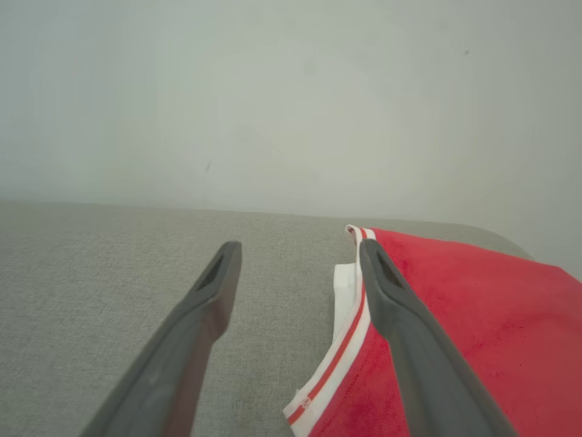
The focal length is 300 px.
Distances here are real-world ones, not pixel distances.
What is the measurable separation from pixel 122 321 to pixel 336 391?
152 mm

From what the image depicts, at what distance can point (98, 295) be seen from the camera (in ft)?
0.729

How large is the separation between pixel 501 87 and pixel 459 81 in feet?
0.175

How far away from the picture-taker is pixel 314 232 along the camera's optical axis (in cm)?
33.0

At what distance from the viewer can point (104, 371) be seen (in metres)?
0.178

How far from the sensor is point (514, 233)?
1.476 ft

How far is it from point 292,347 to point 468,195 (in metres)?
0.374

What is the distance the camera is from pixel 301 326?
217 mm

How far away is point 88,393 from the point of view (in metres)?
0.167

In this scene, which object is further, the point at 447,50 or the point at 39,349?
the point at 447,50

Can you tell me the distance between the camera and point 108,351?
0.188 metres

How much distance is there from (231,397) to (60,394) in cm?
9.3

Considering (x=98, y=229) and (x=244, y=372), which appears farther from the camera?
(x=98, y=229)

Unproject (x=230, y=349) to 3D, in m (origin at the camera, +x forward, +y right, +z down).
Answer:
(0.198, -0.040, 0.086)

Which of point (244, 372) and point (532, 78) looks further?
point (532, 78)

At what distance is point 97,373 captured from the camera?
17.7 centimetres

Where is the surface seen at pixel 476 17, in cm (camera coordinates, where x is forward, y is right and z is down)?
(32.0, 21.4, -23.1)
